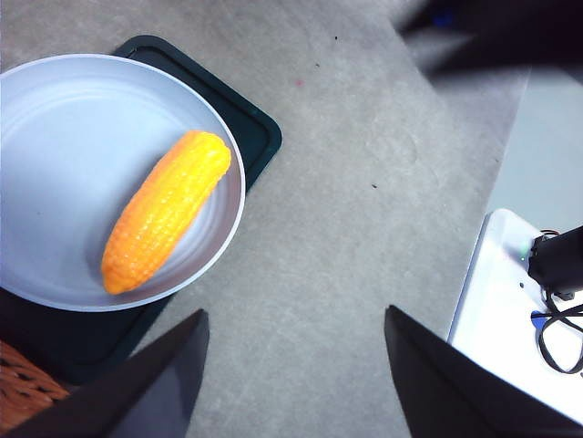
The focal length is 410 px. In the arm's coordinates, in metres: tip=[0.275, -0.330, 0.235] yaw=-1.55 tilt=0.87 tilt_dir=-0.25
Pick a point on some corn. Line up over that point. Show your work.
Corn: at (165, 209)
Where the gripper would land: (214, 386)
Offset right in the picture ~ -0.051 m
Offset up in the picture ~ 0.108 m
Picture right, in the arm's axes = (cos(yaw), sin(yaw)) = (cos(-1.55), sin(-1.55)) = (0.021, -1.000)
Picture up, in the arm's axes = (-sin(yaw), cos(yaw)) = (1.000, 0.021)
Move = offset right * picture right + offset up * picture up = -0.051 * (0.021, -1.000) + 0.108 * (1.000, 0.021) = (0.107, 0.053) m
New position = tip + move = (0.275, -0.330) + (0.107, 0.053) = (0.382, -0.277) m
Distance to move = sqrt(0.107**2 + 0.053**2) = 0.119 m
Lined up before the move (within 0.02 m)? 0.119 >= 0.02, so no
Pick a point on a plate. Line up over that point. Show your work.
Plate: at (54, 119)
Where the gripper would land: (214, 386)
Offset right in the picture ~ -0.144 m
Offset up in the picture ~ 0.189 m
Picture right, in the arm's axes = (cos(yaw), sin(yaw)) = (cos(-1.55), sin(-1.55)) = (0.021, -1.000)
Picture up, in the arm's axes = (-sin(yaw), cos(yaw)) = (1.000, 0.021)
Move = offset right * picture right + offset up * picture up = -0.144 * (0.021, -1.000) + 0.189 * (1.000, 0.021) = (0.186, 0.148) m
New position = tip + move = (0.275, -0.330) + (0.186, 0.148) = (0.461, -0.182) m
Distance to move = sqrt(0.186**2 + 0.148**2) = 0.238 m
Lined up before the move (within 0.02 m)? 0.238 >= 0.02, so no
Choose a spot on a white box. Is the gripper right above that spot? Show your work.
White box: at (510, 311)
Where the gripper would land: (214, 386)
Offset right in the picture ~ 0.297 m
Offset up in the picture ~ 0.079 m
Picture right, in the arm's axes = (cos(yaw), sin(yaw)) = (cos(-1.55), sin(-1.55)) = (0.021, -1.000)
Picture up, in the arm's axes = (-sin(yaw), cos(yaw)) = (1.000, 0.021)
Move = offset right * picture right + offset up * picture up = 0.297 * (0.021, -1.000) + 0.079 * (1.000, 0.021) = (0.085, -0.295) m
New position = tip + move = (0.275, -0.330) + (0.085, -0.295) = (0.360, -0.625) m
Distance to move = sqrt(0.085**2 + (-0.295)**2) = 0.307 m
Lined up (within 0.02 m)? 0.307 >= 0.02, so no
